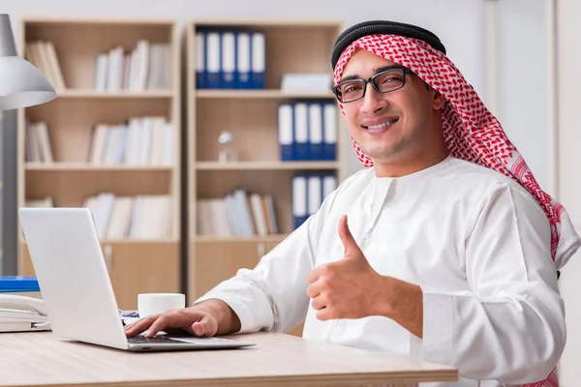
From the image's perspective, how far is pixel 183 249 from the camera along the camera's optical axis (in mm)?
5355

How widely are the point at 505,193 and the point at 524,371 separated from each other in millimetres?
392

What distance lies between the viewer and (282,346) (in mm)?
1601

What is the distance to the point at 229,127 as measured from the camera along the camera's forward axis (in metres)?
5.39

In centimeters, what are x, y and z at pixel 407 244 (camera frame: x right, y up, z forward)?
(24, -11, 192)

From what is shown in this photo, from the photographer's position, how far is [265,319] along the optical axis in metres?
2.02

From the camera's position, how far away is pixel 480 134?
2082mm

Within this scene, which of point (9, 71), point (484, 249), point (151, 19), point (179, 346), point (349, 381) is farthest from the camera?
point (151, 19)

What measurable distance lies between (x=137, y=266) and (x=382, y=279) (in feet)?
12.1

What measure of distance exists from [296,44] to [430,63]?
11.2ft

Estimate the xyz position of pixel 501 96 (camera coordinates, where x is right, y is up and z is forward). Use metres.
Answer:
(1.27, 0.59, 5.54)

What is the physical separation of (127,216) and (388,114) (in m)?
3.28

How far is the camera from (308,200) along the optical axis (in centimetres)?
525

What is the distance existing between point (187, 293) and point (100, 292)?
3.77 m

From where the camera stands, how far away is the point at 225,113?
5379 millimetres

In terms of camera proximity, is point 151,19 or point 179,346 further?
point 151,19

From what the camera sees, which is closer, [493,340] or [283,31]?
[493,340]

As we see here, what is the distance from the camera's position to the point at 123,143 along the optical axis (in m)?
5.16

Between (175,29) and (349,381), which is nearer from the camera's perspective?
(349,381)

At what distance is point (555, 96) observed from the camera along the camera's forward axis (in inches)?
175

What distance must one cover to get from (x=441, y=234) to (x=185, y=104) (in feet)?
11.8

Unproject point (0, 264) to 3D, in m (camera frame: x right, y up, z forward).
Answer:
(-1.61, -0.39, 5.11)

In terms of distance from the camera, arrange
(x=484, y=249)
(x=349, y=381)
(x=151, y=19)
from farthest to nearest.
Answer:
(x=151, y=19), (x=484, y=249), (x=349, y=381)
